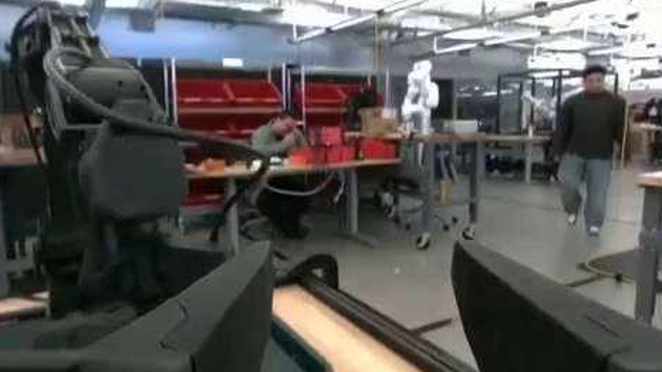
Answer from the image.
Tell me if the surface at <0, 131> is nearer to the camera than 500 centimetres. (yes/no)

Yes

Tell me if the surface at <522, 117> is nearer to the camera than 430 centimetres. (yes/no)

No

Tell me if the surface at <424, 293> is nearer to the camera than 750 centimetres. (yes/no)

Yes

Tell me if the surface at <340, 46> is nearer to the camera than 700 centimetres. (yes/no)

Yes

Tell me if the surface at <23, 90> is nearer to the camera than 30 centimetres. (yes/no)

No

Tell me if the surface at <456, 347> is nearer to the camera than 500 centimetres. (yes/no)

Yes

